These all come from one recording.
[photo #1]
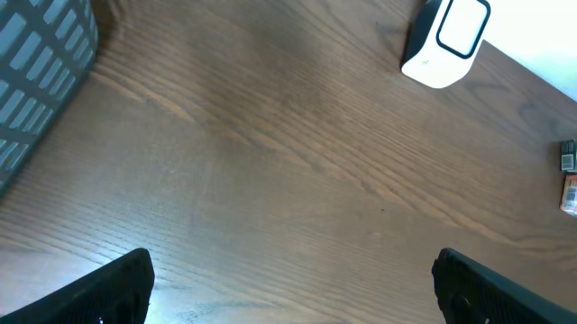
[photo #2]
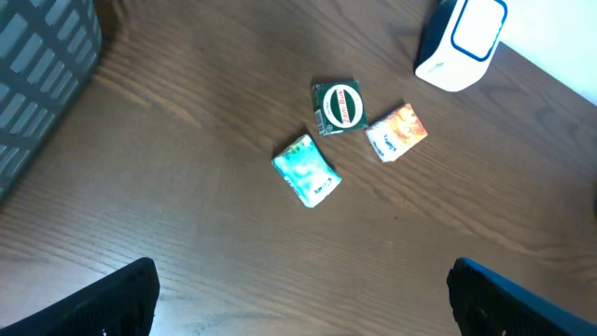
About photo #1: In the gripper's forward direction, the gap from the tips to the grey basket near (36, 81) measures 14.8 centimeters.
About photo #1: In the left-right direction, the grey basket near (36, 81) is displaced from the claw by 18.8 centimeters to the left.
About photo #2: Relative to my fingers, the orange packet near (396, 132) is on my right.
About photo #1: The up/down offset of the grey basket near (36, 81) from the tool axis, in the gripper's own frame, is 3.2 centimeters up.
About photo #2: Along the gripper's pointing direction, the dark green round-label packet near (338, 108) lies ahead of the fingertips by 31.4 centimeters.
